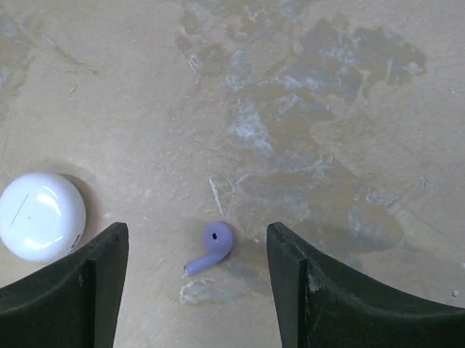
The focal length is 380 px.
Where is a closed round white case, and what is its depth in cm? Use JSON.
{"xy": [42, 217], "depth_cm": 19.5}
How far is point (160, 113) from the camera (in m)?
0.206
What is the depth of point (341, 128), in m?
0.188
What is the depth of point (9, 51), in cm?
22.6
